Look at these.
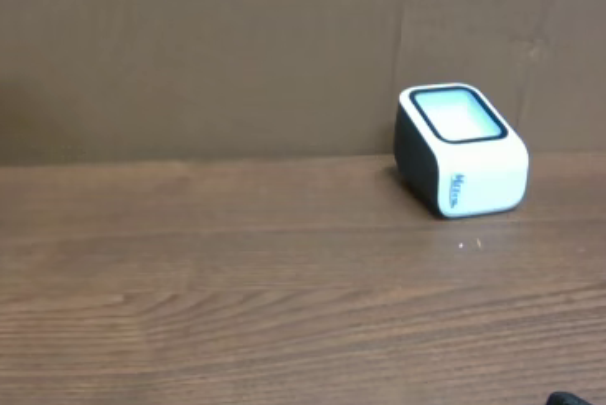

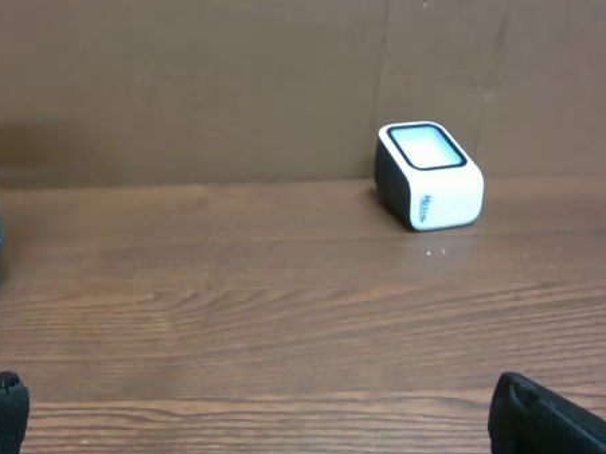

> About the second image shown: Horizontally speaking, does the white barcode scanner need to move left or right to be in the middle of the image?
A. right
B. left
B
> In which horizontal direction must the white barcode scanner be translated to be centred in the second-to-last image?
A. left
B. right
A
